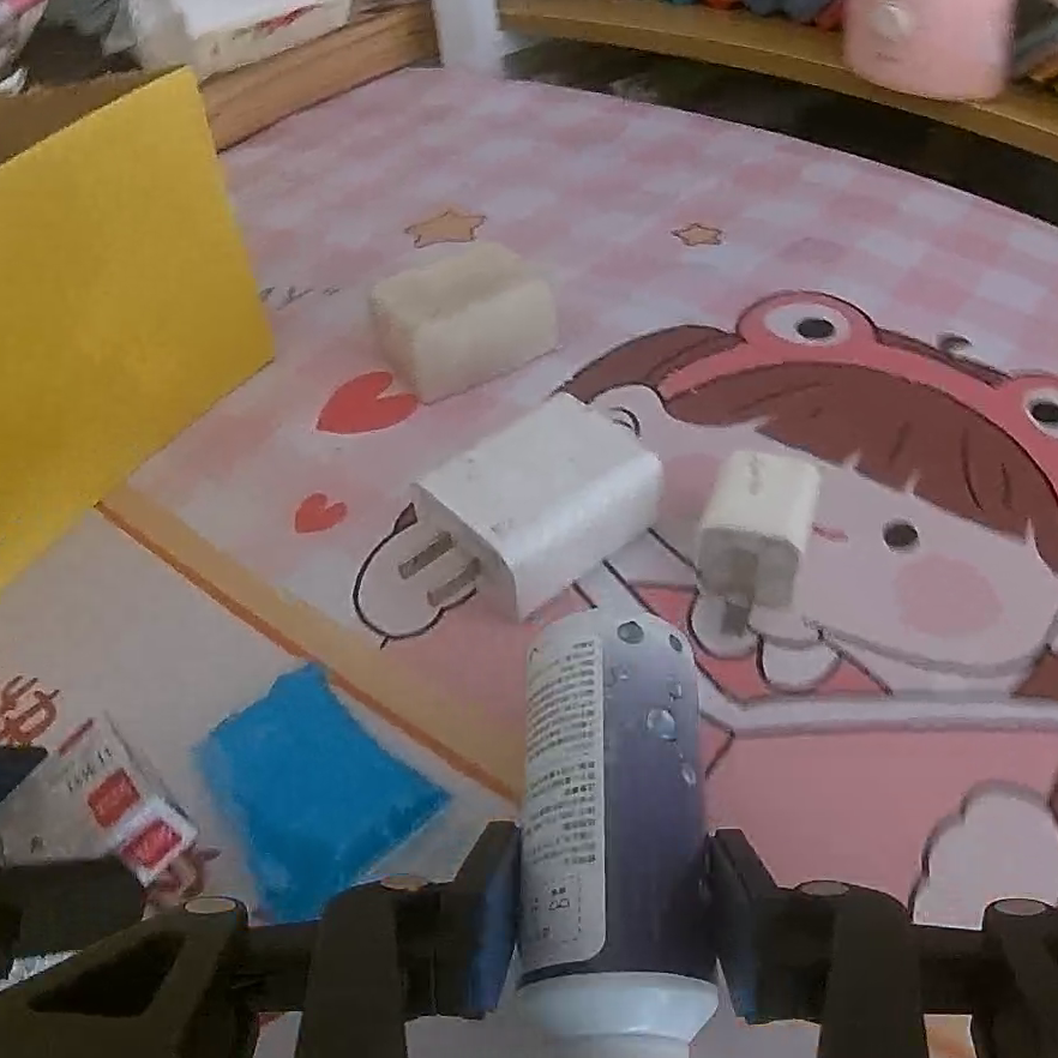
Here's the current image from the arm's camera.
The breadth of the blue-and-white tube is about 0.03 m.
The blue-and-white tube sits 0.13 m from the camera.
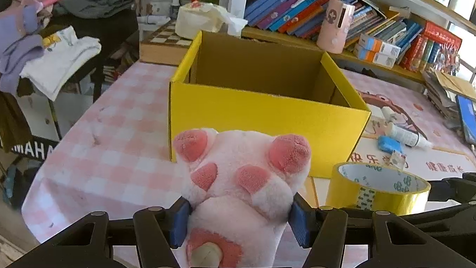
The yellow cardboard box sits 0.30 m from the camera.
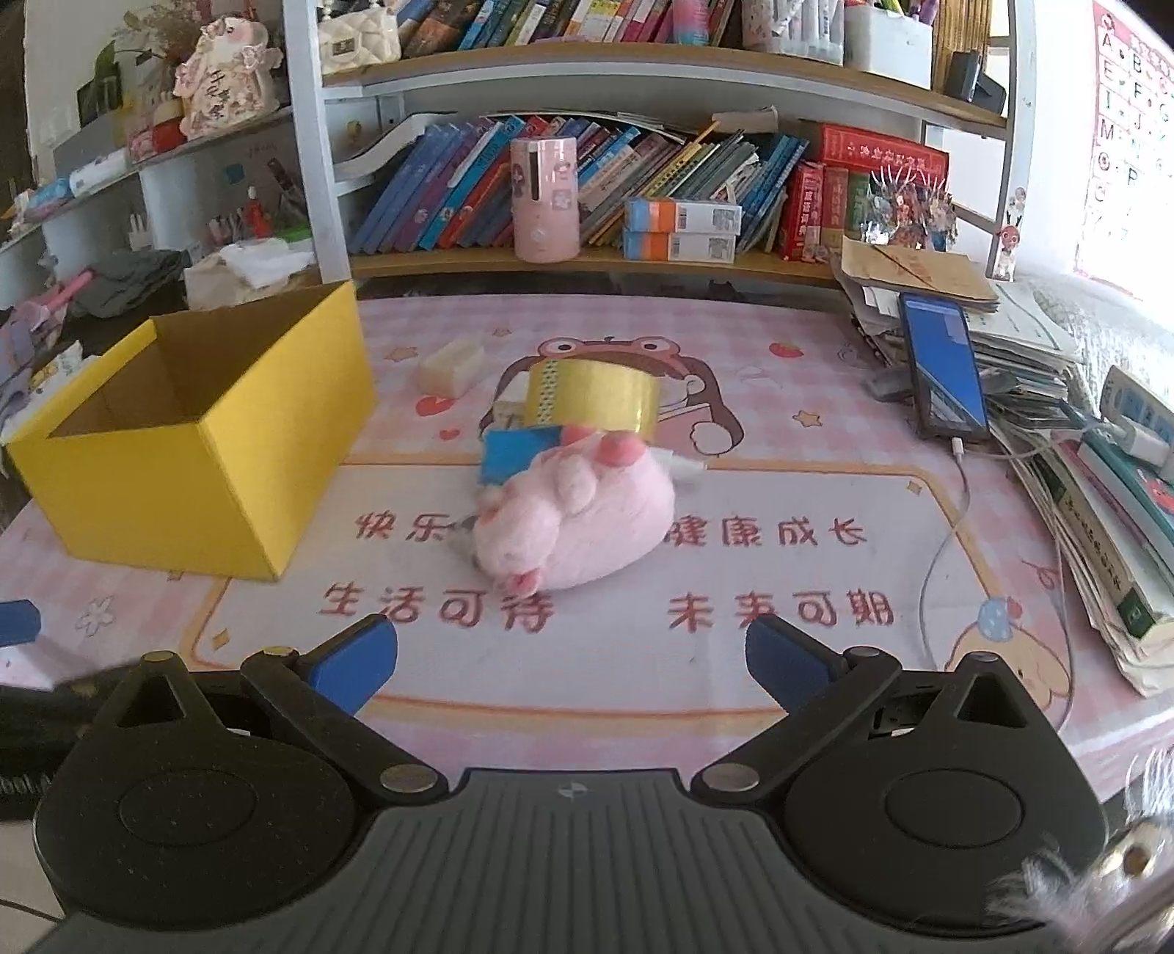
The phone sits 0.41 m from the camera.
